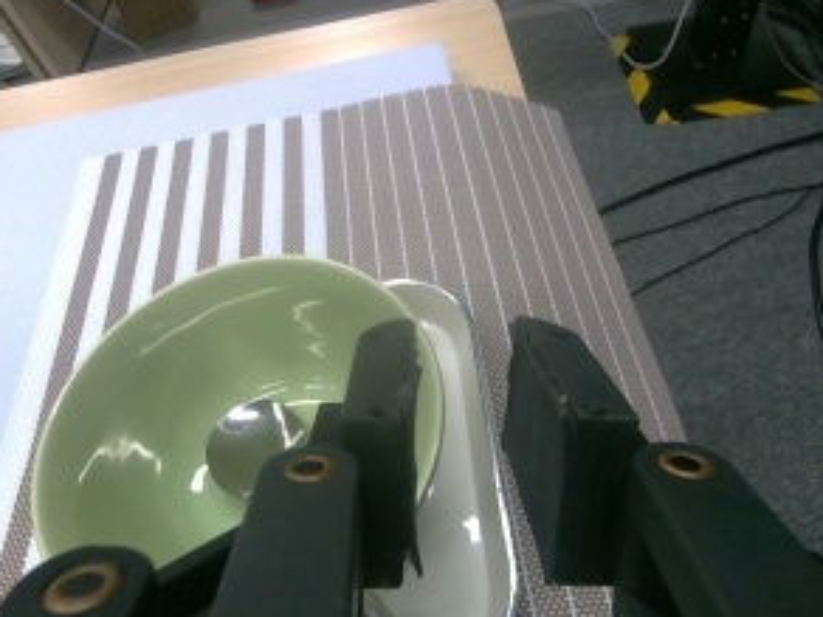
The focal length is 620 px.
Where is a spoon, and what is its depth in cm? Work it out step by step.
Location: (257, 432)
Edge pixels: (214, 479), (284, 406)
Size in pixels = √((284 - 214)² + (479 - 406)²) = 101 px
Physical size ≈ 3.5 cm
Distance from the camera = focal length × physical size / size in pixels = 620 × 3.5 / 101 = 21.5 cm
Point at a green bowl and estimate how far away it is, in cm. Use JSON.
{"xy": [243, 333], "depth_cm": 22.7}
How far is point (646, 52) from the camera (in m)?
1.404
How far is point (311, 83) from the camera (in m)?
0.382
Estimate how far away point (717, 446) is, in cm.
88.6
